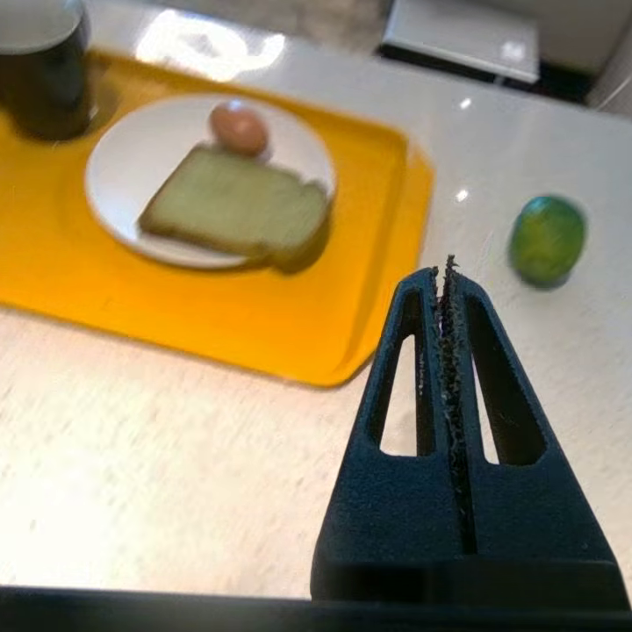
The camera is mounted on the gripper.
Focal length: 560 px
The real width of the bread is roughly 0.139 metres.
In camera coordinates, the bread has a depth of 0.448 metres.
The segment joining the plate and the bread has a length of 0.107 metres.
